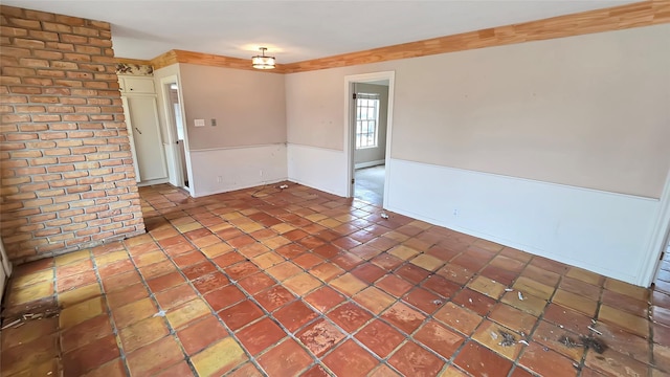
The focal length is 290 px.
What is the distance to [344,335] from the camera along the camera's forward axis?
2086 millimetres

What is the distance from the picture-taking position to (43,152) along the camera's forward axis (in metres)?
2.95

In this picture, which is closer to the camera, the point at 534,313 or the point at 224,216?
the point at 534,313

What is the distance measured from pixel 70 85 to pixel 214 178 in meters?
2.59

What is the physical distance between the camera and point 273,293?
2.54m

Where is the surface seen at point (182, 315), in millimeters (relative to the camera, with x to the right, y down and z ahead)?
(-1171, 978, 2266)

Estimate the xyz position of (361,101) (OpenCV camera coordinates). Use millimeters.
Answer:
(708, -2318, 7812)

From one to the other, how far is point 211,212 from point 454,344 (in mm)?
3740

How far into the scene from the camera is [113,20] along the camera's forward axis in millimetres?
2977

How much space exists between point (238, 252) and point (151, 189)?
357 cm

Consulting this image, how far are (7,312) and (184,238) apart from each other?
1529mm

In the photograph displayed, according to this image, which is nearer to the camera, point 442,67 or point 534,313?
point 534,313

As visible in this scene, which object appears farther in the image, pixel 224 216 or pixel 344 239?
pixel 224 216

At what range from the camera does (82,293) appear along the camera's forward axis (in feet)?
8.30

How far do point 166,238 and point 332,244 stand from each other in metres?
2.03

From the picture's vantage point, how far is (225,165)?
216 inches

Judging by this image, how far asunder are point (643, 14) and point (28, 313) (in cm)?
544

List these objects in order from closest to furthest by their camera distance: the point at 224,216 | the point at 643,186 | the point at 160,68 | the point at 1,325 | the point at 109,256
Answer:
1. the point at 1,325
2. the point at 643,186
3. the point at 109,256
4. the point at 224,216
5. the point at 160,68

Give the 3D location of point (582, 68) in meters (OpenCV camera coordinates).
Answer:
(2.29, -1.11, 2.72)

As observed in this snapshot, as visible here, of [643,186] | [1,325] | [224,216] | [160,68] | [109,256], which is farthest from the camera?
[160,68]

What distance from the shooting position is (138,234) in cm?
366

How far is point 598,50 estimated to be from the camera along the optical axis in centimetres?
263

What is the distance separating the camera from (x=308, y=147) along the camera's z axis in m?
5.87
